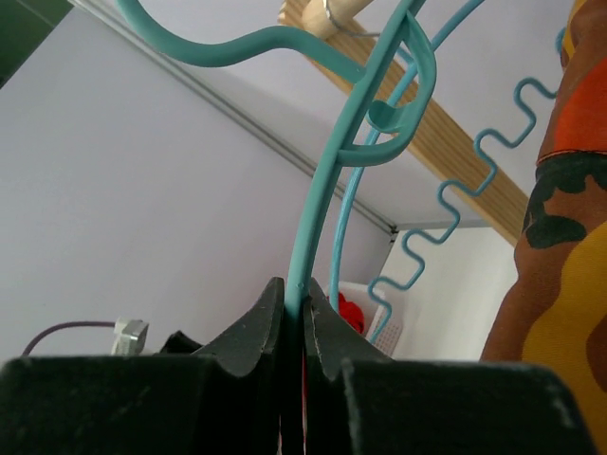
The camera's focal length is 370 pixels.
Query: I'm trying to figure out if point (120, 153) or point (496, 174) is closer to the camera. Which?
Result: point (496, 174)
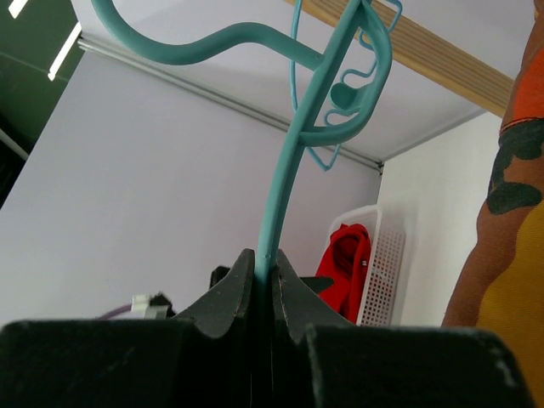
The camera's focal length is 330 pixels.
Query: I'm trying to figure out if point (279, 260) or point (376, 196) is closer to the camera. Which?
Result: point (279, 260)
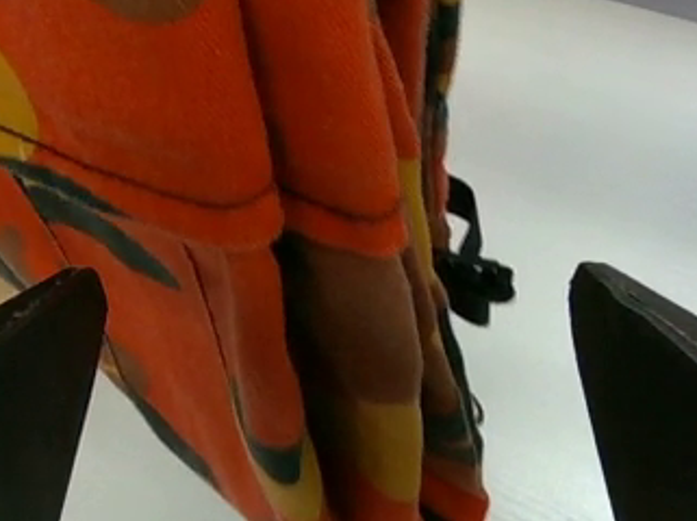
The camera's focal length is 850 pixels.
Query: I'm trying to figure out if point (511, 426) or point (124, 129) is closer to the camera. Which?
Result: point (124, 129)
